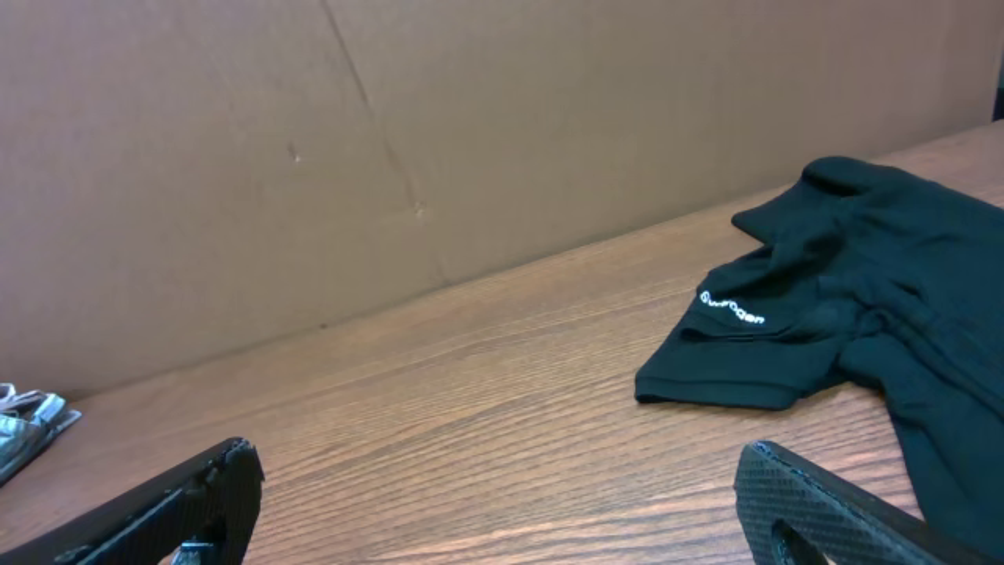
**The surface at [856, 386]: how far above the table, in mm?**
0

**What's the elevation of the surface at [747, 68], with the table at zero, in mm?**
141

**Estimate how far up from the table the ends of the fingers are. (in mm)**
186

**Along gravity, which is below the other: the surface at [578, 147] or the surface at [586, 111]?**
surface at [578, 147]

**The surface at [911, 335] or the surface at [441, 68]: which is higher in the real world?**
surface at [441, 68]

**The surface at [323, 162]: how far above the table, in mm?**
199

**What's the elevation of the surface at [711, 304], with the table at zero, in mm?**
25

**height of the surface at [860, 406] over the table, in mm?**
0

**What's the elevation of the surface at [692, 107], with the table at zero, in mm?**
119

